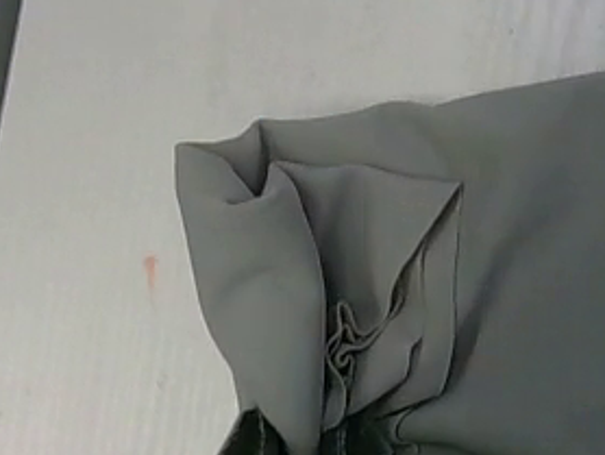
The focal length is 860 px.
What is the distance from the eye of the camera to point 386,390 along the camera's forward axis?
0.443 feet

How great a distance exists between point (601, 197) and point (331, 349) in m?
0.049

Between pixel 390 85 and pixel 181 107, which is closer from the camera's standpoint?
pixel 390 85

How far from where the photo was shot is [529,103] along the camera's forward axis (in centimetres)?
14.1

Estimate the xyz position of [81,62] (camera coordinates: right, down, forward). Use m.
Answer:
(-0.051, -0.038, 0.201)

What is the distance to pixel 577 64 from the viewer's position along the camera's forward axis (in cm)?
14.4

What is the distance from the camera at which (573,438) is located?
5.01 inches

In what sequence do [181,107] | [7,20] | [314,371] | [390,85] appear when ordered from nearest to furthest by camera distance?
1. [314,371]
2. [390,85]
3. [181,107]
4. [7,20]

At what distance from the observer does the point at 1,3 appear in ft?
0.714

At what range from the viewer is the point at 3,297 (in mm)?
201

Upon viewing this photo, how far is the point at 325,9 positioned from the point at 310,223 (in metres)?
0.050

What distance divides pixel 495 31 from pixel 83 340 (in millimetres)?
107

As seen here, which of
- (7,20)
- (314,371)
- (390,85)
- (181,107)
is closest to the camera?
(314,371)

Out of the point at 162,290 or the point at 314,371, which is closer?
the point at 314,371

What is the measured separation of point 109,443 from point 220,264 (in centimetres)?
5.7

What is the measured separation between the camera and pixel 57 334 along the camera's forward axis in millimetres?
191

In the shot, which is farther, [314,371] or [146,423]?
[146,423]

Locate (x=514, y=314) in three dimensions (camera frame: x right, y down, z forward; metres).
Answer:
(0.034, 0.014, 0.135)

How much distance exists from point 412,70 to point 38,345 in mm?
103

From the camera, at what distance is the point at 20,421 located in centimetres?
19.2

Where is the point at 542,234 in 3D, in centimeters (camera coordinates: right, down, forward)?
(3.8, 0.1, 13.6)

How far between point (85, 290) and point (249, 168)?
0.060 meters

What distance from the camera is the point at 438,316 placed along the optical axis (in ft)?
0.451
